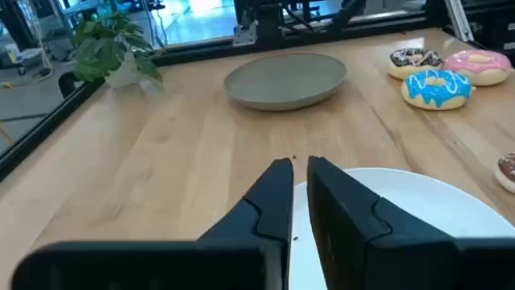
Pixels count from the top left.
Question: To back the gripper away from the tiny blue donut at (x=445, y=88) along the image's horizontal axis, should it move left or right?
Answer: Left.

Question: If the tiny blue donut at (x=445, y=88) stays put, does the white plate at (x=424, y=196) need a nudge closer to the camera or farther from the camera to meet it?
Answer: Farther.

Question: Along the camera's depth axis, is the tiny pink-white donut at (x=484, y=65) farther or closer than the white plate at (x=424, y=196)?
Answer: Farther.

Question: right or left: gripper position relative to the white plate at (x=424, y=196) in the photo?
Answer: Left.

